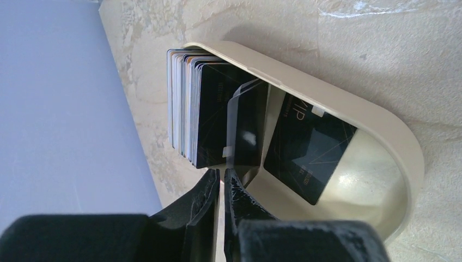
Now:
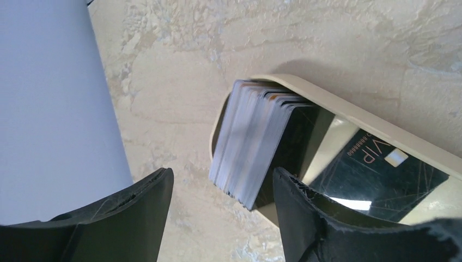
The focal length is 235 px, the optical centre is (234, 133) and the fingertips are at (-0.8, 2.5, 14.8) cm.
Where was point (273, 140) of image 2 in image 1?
[196, 100]
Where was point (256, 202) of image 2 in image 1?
[199, 159]
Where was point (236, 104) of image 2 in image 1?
[171, 71]
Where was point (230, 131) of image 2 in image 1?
[172, 97]
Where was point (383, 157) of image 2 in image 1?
[310, 110]
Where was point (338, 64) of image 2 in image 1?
[266, 24]
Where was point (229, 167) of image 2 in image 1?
[177, 130]
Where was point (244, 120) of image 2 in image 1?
[177, 85]
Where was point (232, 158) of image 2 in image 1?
[177, 121]
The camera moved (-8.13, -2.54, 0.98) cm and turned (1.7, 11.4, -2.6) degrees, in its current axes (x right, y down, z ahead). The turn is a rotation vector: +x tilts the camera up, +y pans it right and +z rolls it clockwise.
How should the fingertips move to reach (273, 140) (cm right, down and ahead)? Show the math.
Same point in image 1: (196, 100)
Lens distortion: small
Corrected for the turn = (196, 100) rotated by (-1.7, -11.4, 2.6) degrees = (148, 103)
Parallax in x = 148 - 273 = -125 px
Pixels from centre = 148 - 234 = -86 px
Depth = (focal length * move right - pixels from centre * move ahead) / parallax = (235 * (-8.13) - (-86) * 0.98) / (-125) = (-1910.55 - (-84.28)) / (-125) = -1826.27 / (-125) = 14.6 cm
Right of the camera = (x - centre x) * depth / focal length = (273 - 234) * 14.6 / 235 = 2.4 cm
Down from the camera = (y - centre y) * depth / focal length = (140 - 133) * 14.6 / 235 = 0.4 cm
From the fingertips = (right, down, depth) - fingertips = (2.4, 0.4, 14.6) - (-0.8, 2.5, 14.8) = (3.2, -2.1, -0.2) cm
Would closing now pinch that exact spot? maybe
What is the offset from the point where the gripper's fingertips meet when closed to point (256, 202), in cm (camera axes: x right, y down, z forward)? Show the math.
Same point in image 1: (199, 159)
Lens distortion: small
Corrected for the turn = (199, 159) rotated by (-1.7, -11.4, 2.6) degrees = (147, 165)
Parallax in x = 147 - 256 = -109 px
Pixels from centre = 147 - 234 = -87 px
Depth = (focal length * move right - pixels from centre * move ahead) / parallax = (235 * (-8.13) - (-87) * 0.98) / (-109) = (-1910.55 - (-85.26)) / (-109) = -1825.29 / (-109) = 16.7 cm
Right of the camera = (x - centre x) * depth / focal length = (256 - 234) * 16.7 / 235 = 1.6 cm
Down from the camera = (y - centre y) * depth / focal length = (202 - 133) * 16.7 / 235 = 4.9 cm
From the fingertips = (right, down, depth) - fingertips = (1.6, 4.9, 16.7) - (-0.8, 2.5, 14.8) = (2.4, 2.4, 1.9) cm
Would closing now pinch that exact spot? no
